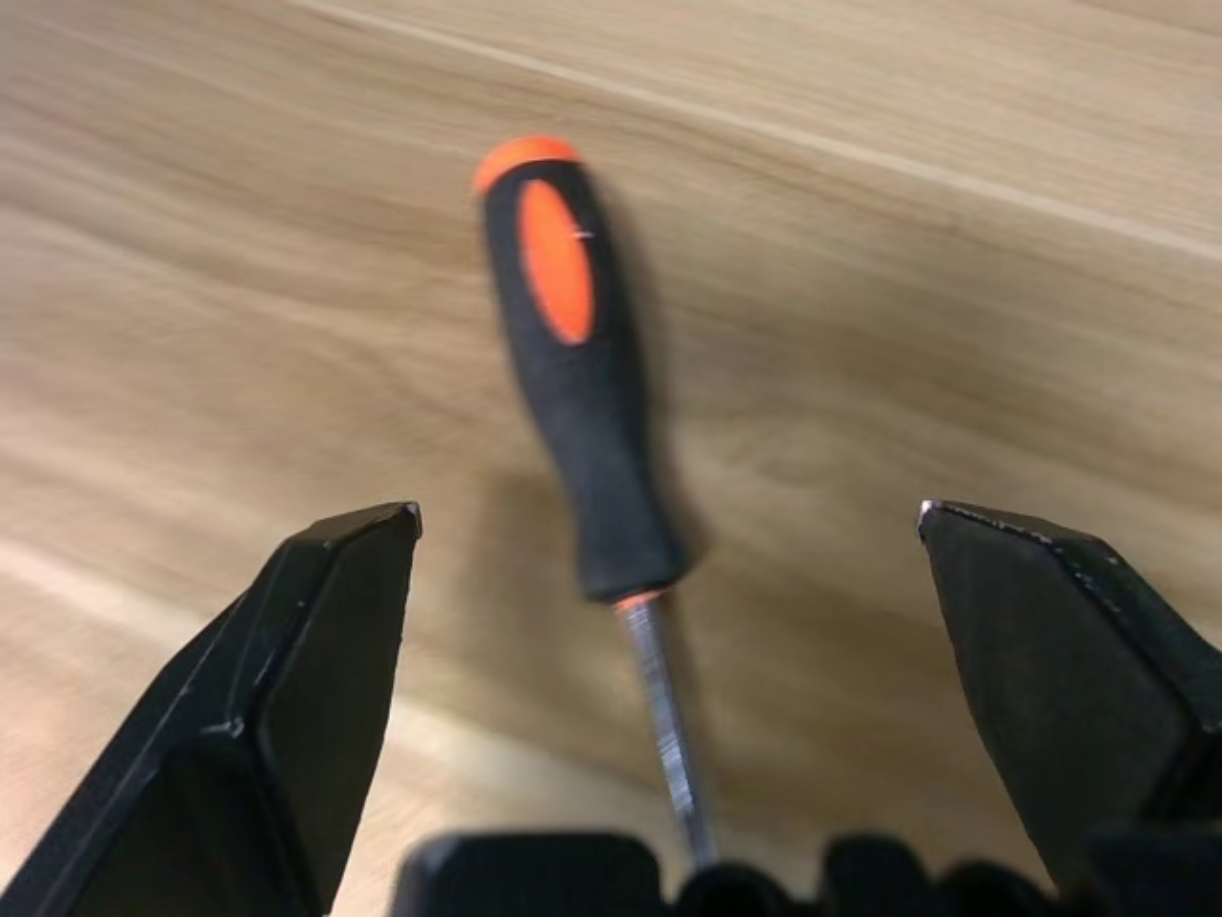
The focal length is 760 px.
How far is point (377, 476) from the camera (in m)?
0.137
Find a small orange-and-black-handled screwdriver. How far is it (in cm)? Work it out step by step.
Pixel: (569, 375)
Endpoints: (529, 141), (678, 818)
Span in pixels = sqrt((678 - 529)^2 + (818 - 141)^2) = 693 px
Real span ≈ 12.1 cm
Distance from the camera = focal length * real span / span in pixels = 760 * 12.1 / 693 = 13.3 cm
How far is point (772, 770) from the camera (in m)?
0.117
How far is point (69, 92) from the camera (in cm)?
17.0
